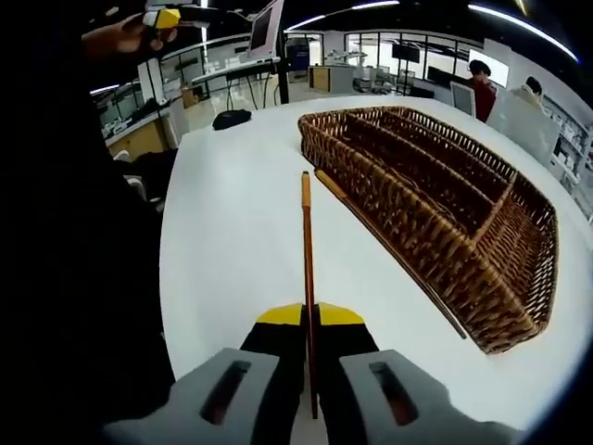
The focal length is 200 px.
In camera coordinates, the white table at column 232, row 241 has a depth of 0.167 m.
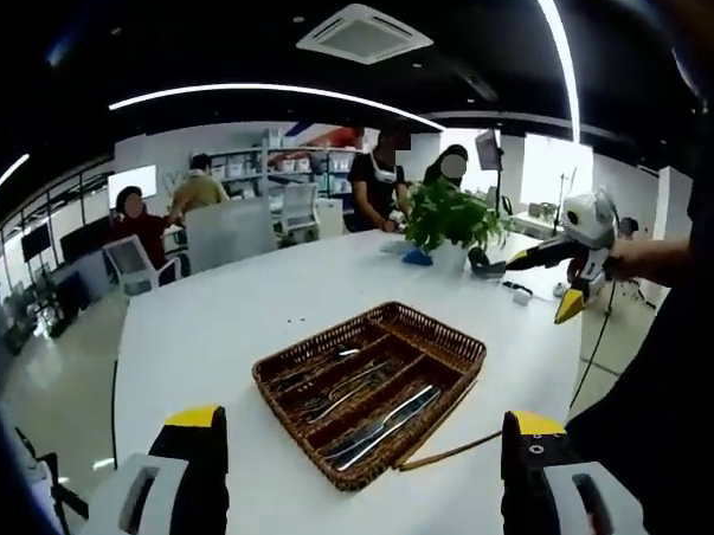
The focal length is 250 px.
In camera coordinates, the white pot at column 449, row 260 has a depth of 0.862 m.
